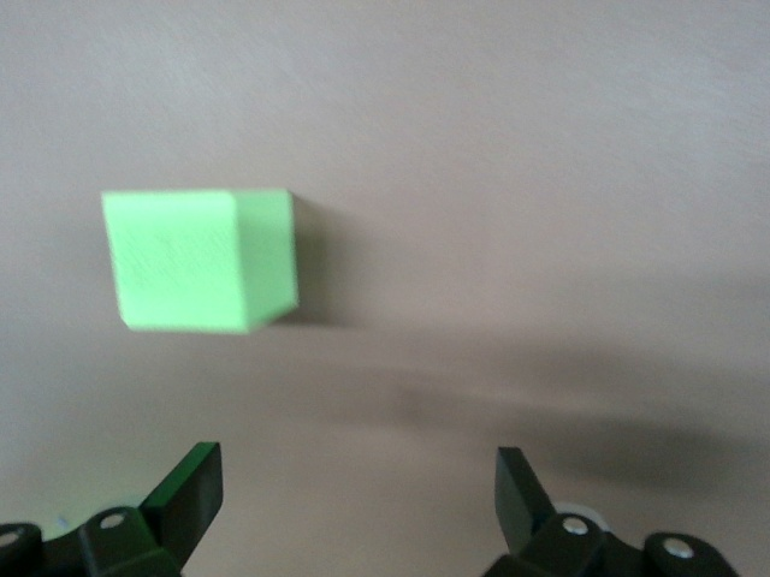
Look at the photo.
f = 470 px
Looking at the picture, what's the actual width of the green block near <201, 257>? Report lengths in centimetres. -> Something like 8.2 centimetres.
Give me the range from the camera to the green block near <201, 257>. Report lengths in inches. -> Its depth is about 7.6 inches.
